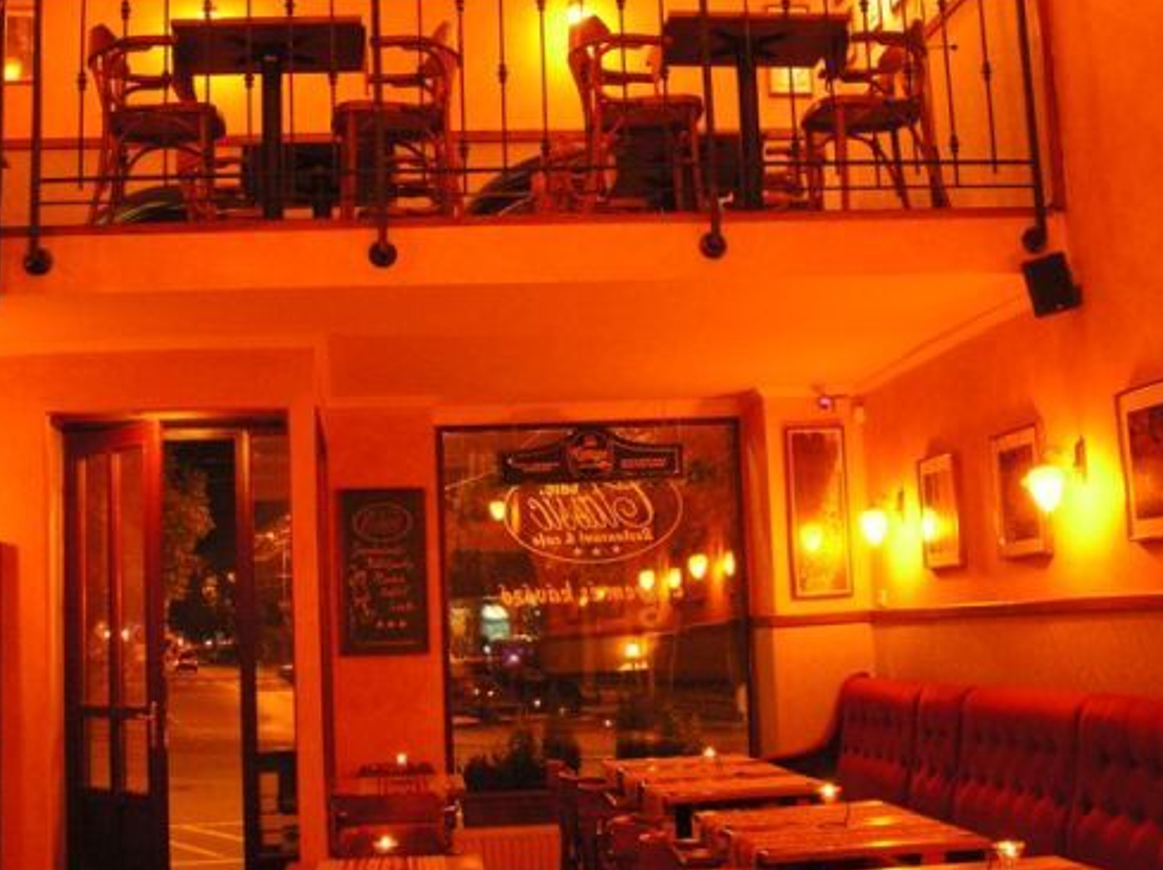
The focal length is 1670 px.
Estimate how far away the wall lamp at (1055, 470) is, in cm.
575.2
